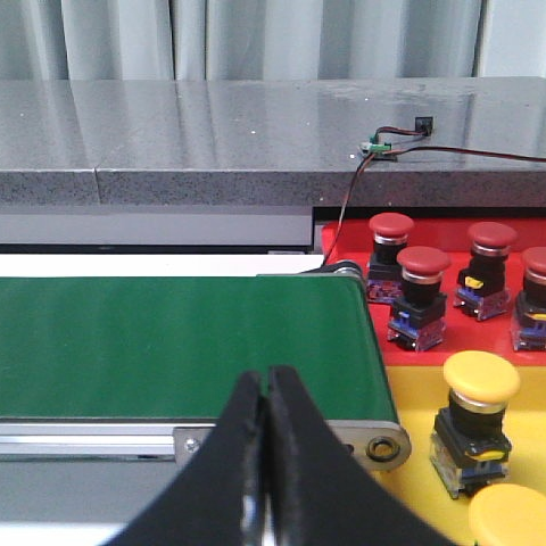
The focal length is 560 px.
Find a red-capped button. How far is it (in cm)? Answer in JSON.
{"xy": [420, 261], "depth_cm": 40.1}
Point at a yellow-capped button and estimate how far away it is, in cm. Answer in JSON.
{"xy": [509, 514], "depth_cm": 20.4}
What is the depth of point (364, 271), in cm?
55.4
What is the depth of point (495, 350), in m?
0.428
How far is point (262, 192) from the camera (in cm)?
56.1
